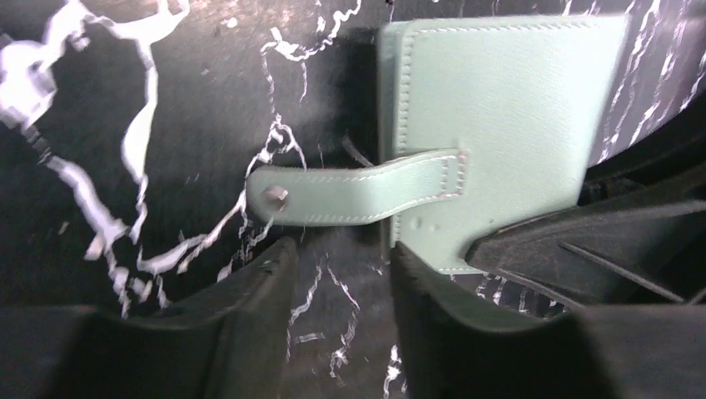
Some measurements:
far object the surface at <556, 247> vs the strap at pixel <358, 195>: the surface at <556, 247>
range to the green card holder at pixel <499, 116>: 12.2 cm
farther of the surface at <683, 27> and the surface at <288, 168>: the surface at <683, 27>
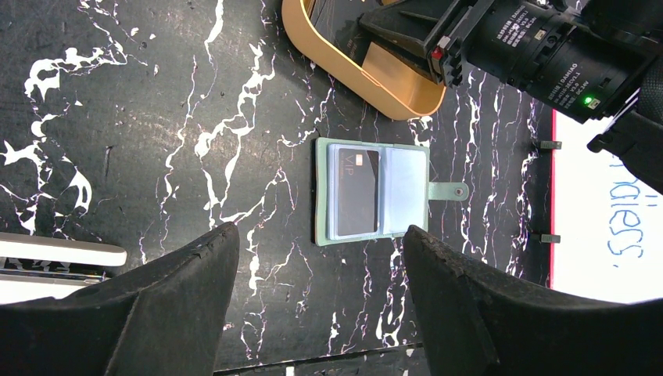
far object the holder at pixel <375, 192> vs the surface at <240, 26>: the holder at pixel <375, 192>
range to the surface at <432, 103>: 36.6 cm
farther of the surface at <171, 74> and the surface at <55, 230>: the surface at <171, 74>
